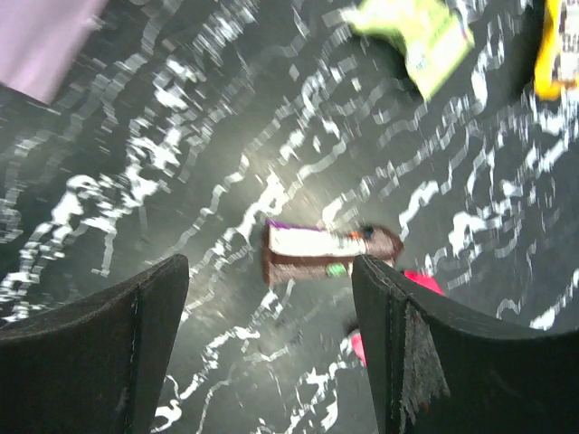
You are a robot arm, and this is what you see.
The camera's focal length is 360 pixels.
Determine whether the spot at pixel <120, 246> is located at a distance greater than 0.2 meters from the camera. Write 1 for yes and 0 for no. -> 1
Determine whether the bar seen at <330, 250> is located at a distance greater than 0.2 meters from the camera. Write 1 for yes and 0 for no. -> 1
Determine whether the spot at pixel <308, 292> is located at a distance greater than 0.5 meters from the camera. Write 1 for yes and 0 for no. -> 0
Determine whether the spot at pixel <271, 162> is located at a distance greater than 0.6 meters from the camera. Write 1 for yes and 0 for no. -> 0
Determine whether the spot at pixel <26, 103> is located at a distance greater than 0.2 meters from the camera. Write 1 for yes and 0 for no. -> 1
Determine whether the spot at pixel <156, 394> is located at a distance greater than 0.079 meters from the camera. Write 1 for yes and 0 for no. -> 1
